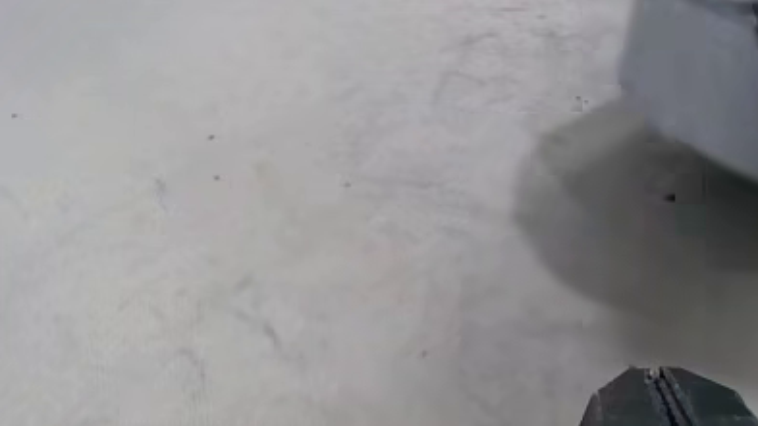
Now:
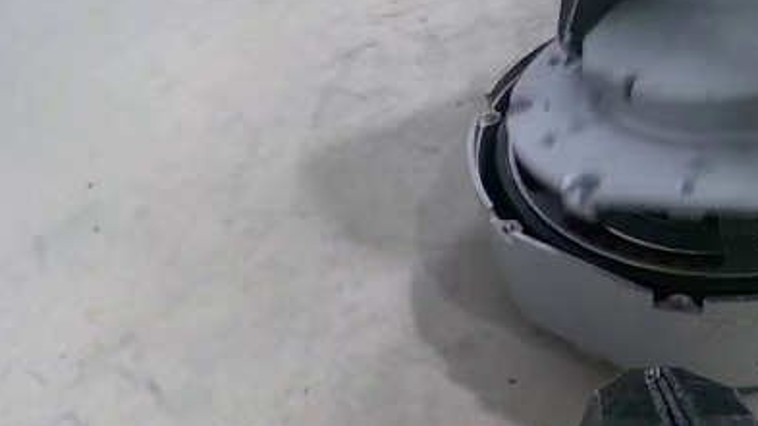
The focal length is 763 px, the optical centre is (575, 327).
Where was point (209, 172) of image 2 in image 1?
[329, 136]
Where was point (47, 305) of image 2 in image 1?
[167, 244]
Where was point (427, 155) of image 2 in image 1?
[546, 142]
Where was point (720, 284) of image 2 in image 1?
moved
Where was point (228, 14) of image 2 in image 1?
out of view
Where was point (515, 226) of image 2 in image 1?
moved
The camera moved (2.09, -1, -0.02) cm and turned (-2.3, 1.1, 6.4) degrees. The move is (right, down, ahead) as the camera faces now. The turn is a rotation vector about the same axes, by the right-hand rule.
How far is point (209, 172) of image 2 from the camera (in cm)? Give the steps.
Match in image 1: (329, 136)
Lens distortion: small
With the camera's turn undone = (329, 136) rotated by (2.3, -1.1, -6.4) degrees = (288, 132)
Shift in x = 288 - 209 = 79 px
Pixels from centre = 288 - 575 = -287 px
Depth = (focal length × move right - pixels from centre × move ahead) / shift = (763 × 2.09 - (-287) × (-0.02)) / 79 = (1594.67 - 5.74) / 79 = 1588.93 / 79 = 20.1 cm
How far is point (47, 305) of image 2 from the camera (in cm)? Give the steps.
Match in image 1: (167, 244)
Lens distortion: small
With the camera's turn undone = (167, 244) rotated by (2.3, -1.1, -6.4) degrees = (138, 259)
Shift in x = 138 - 47 = 91 px
Pixels from centre = 138 - 575 = -437 px
Depth = (focal length × move right - pixels from centre × move ahead) / shift = (763 × 2.09 - (-437) × (-0.02)) / 91 = (1594.67 - 8.74) / 91 = 1585.93 / 91 = 17.4 cm
